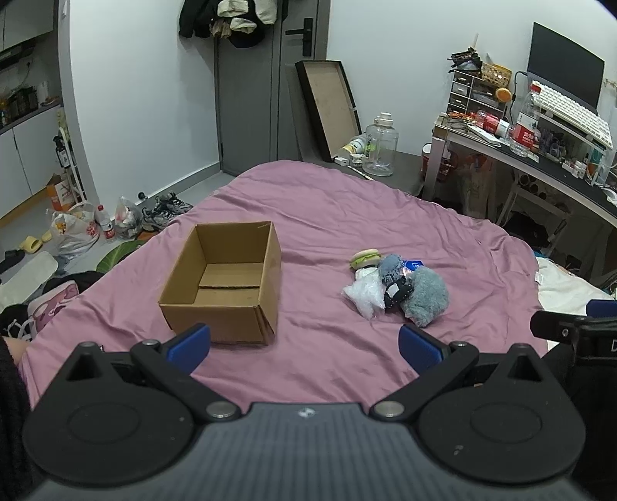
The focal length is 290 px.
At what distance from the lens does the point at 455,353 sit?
0.08 m

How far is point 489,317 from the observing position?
0.45 metres

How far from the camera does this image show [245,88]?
1.42m

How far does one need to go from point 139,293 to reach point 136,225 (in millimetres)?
990

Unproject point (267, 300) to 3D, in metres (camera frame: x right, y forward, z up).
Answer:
(-0.052, 0.391, -0.059)

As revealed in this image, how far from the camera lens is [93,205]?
47.98 inches

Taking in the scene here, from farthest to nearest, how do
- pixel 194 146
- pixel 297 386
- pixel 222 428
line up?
1. pixel 194 146
2. pixel 297 386
3. pixel 222 428

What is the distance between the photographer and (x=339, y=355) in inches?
15.48

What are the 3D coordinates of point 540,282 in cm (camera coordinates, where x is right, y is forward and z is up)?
(57.3, 52.5, -6.2)

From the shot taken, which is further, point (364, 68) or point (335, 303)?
point (364, 68)

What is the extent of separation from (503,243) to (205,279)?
27.67 inches

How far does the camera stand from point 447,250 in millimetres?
595

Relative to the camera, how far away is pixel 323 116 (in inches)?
39.62

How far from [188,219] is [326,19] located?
1.10 m

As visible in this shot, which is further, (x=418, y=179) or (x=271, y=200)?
(x=418, y=179)

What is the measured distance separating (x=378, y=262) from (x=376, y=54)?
39.90 inches

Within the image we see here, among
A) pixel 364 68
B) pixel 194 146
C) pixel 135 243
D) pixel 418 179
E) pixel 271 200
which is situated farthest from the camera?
pixel 194 146

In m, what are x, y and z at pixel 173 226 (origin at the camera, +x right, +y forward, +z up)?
(-0.314, 0.630, 0.074)

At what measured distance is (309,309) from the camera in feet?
1.51

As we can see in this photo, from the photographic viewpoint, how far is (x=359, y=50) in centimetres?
100.4

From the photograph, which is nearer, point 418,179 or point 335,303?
point 335,303

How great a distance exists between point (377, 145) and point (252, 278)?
66.5 cm

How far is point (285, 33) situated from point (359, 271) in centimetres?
128.0
